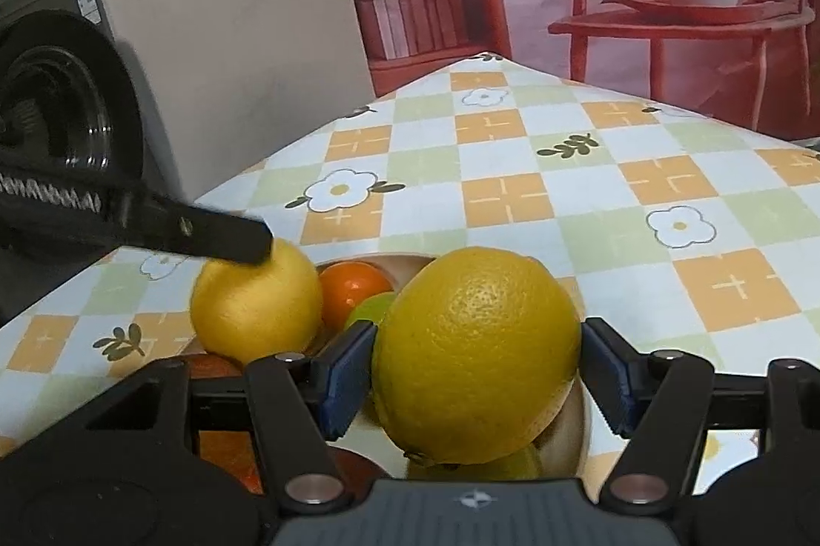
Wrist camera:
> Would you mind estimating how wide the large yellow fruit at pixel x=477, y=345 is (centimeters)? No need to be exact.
About 5 cm across.
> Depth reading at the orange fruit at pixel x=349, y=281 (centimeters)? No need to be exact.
It's about 25 cm away.
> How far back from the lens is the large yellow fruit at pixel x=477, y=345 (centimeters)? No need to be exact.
Looks like 11 cm.
